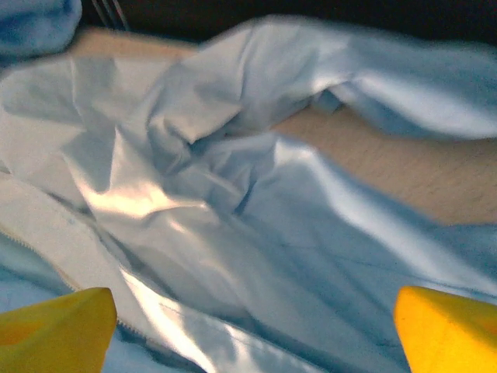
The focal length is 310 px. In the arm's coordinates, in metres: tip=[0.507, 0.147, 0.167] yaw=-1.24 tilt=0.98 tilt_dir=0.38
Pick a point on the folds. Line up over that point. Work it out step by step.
Folds: pixel (256, 233)
Spot straight below the gripper: (269, 332)
Offset right in the picture ≈ -0.008 m
Offset up in the picture ≈ 0.070 m
Picture right, in the arm's axes = (cos(yaw), sin(yaw)) = (cos(-1.24), sin(-1.24)) = (0.325, -0.946)
Picture up, in the arm's axes = (-sin(yaw), cos(yaw)) = (0.946, 0.325)
Move = offset right · picture right + offset up · picture up = -0.008 · (0.325, -0.946) + 0.070 · (0.946, 0.325) = (0.064, 0.030) m
New position = tip + move = (0.507, 0.147) + (0.064, 0.030) = (0.571, 0.177) m
Length of the move = √(0.064² + 0.030²) = 0.071 m
Lined up before the move (within 0.02 m)? 0.071 ≥ 0.02, so no
